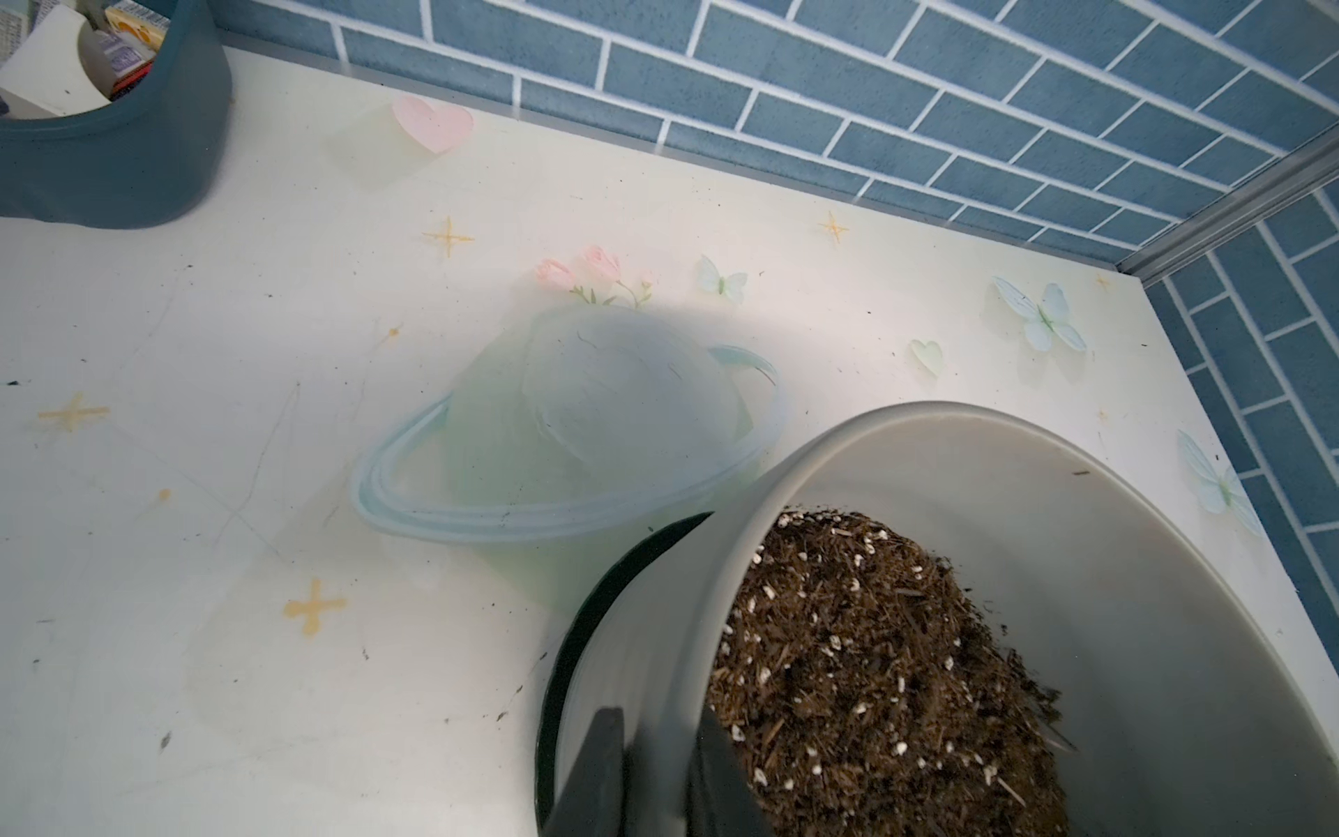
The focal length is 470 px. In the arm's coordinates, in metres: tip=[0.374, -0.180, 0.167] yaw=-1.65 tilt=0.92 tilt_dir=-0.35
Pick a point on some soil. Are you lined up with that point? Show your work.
Soil: pixel (886, 719)
Where the gripper would land if lowered straight down: (552, 685)
Offset right in the picture: about 0.105 m
Offset up in the picture: about -0.010 m
Picture right, in the arm's axes = (cos(yaw), sin(yaw)) = (cos(-1.65), sin(-1.65)) = (-0.079, -0.997)
Picture up, in the arm's axes = (-sin(yaw), cos(yaw)) = (0.997, -0.079)
Move = offset right * picture right + offset up * picture up = 0.105 * (-0.079, -0.997) + (-0.010) * (0.997, -0.079) = (-0.018, -0.104) m
New position = tip + move = (0.374, -0.180) + (-0.018, -0.104) = (0.356, -0.284) m
Distance to move = sqrt((-0.018)^2 + (-0.104)^2) = 0.106 m
Lined up (within 0.02 m)? 0.106 >= 0.02, so no
